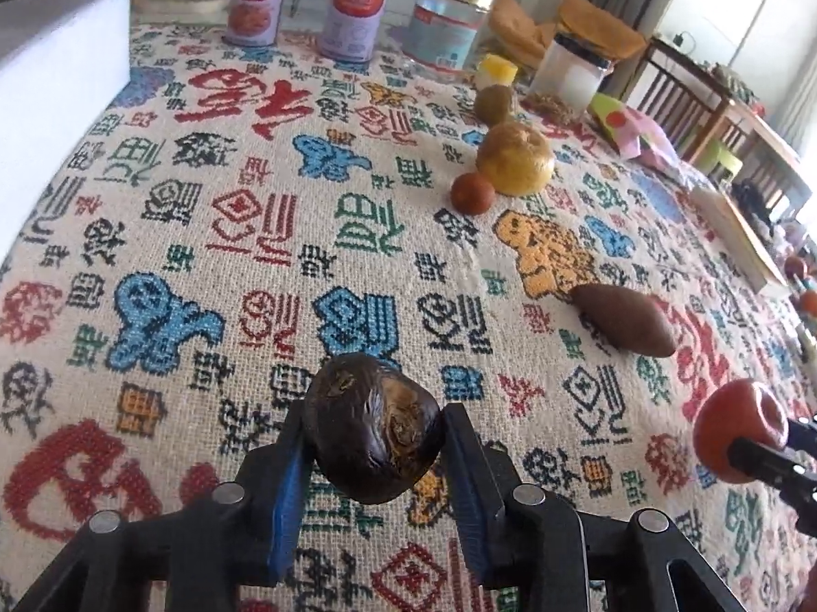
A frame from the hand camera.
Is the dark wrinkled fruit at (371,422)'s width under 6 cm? yes
